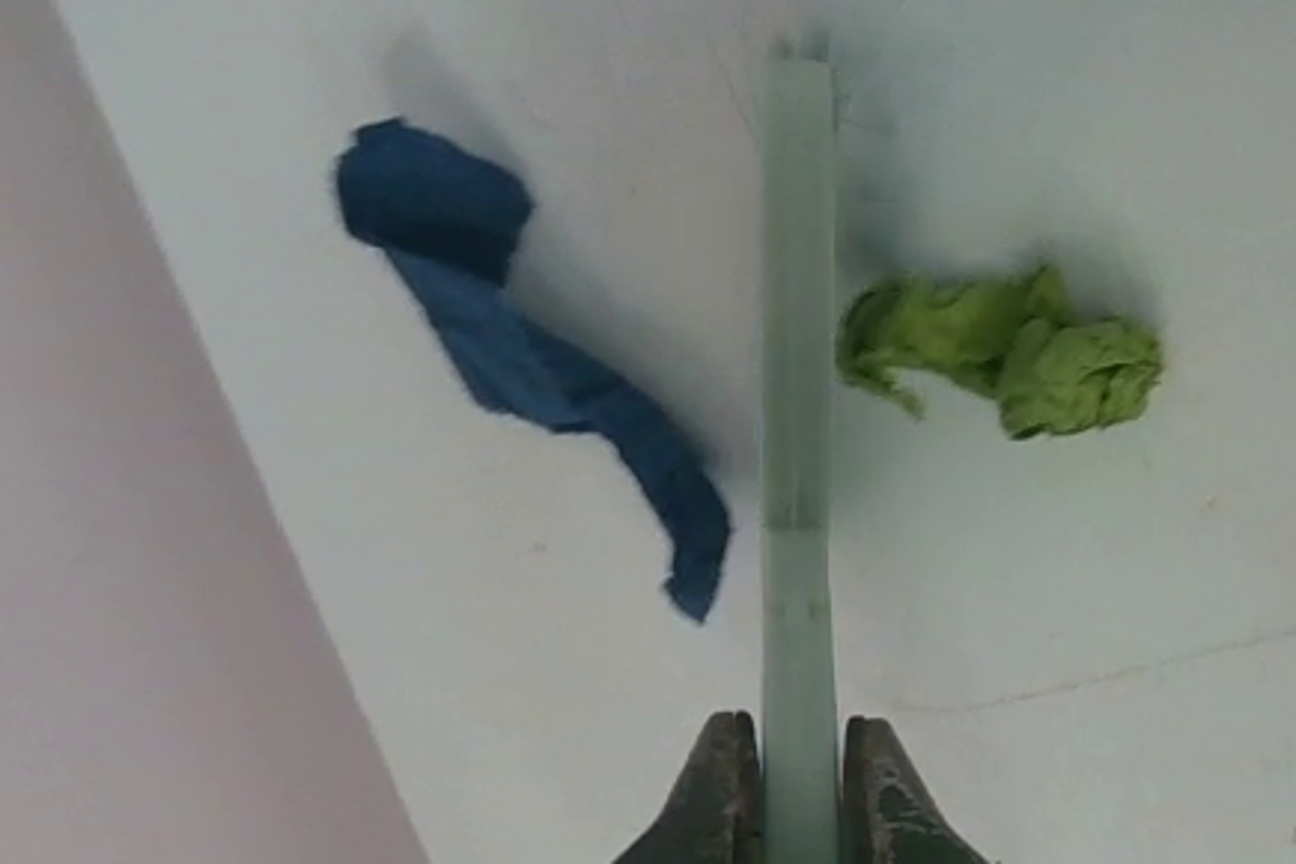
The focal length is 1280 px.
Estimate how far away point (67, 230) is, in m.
0.49
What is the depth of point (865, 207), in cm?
26.1
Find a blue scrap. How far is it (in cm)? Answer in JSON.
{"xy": [522, 347], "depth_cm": 31.6}
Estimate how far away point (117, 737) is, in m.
0.48
